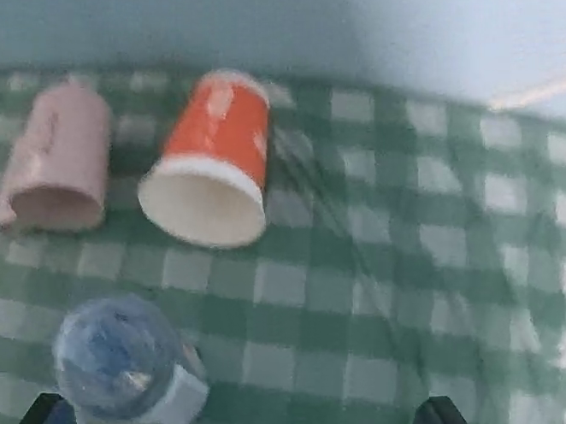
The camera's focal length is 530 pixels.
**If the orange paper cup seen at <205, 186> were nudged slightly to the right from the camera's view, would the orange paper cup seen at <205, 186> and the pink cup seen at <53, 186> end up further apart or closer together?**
Further apart.

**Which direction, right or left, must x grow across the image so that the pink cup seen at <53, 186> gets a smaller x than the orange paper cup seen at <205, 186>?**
Right.

